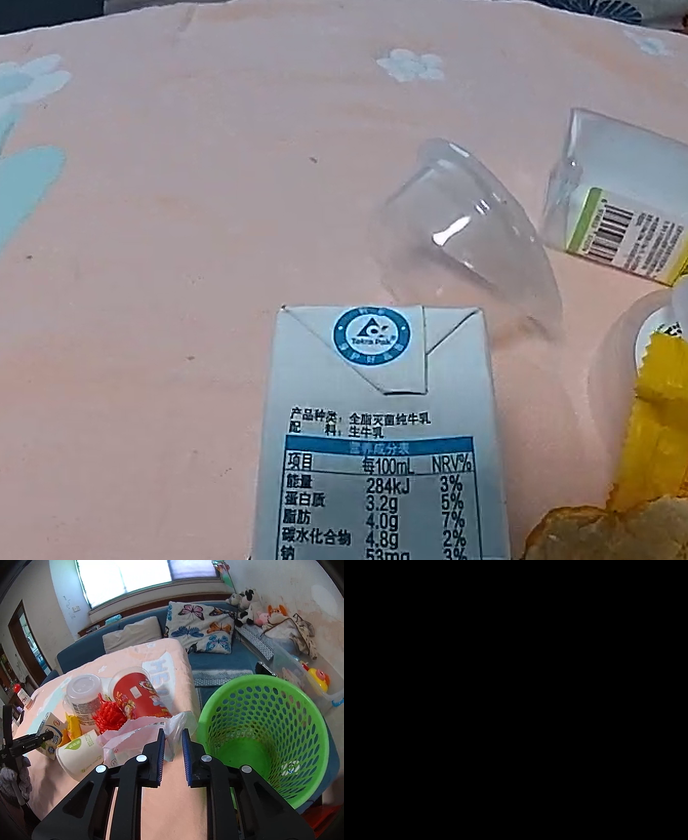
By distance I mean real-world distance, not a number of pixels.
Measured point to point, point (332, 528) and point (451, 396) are 31mm apart.
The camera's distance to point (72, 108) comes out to 326mm.
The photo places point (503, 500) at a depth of 92mm.
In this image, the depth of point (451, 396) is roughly 106mm.
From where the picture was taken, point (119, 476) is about 169mm away.
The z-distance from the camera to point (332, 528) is 90mm.
